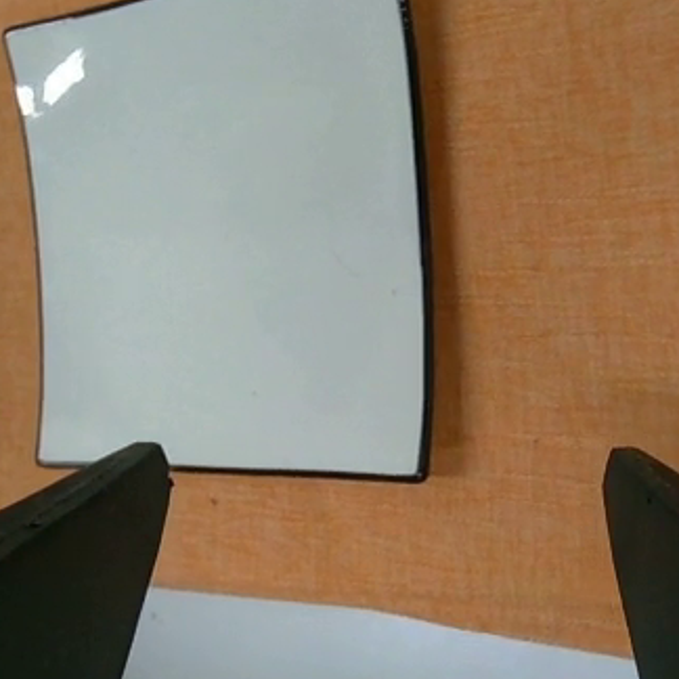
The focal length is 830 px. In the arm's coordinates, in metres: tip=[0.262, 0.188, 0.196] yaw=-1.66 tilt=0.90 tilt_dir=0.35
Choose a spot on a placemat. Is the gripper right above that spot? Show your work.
Placemat: at (617, 19)
Going straight down, the gripper lands at: (619, 379)
Gap right in the picture ≈ -0.003 m
Gap up in the picture ≈ 0.128 m
Picture right, in the arm's axes = (cos(yaw), sin(yaw)) = (cos(-1.66), sin(-1.66)) = (-0.089, -0.996)
Picture up, in the arm's axes = (-sin(yaw), cos(yaw)) = (0.996, -0.089)
Move = gap right * picture right + gap up * picture up = -0.003 * (-0.089, -0.996) + 0.128 * (0.996, -0.089) = (0.128, -0.008) m
Goal = tip + move = (0.262, 0.188) + (0.128, -0.008) = (0.390, 0.180) m
Distance to move = sqrt(0.128^2 + (-0.008)^2) = 0.128 m
Lined up (within 0.02 m)? 0.128 >= 0.02, so no
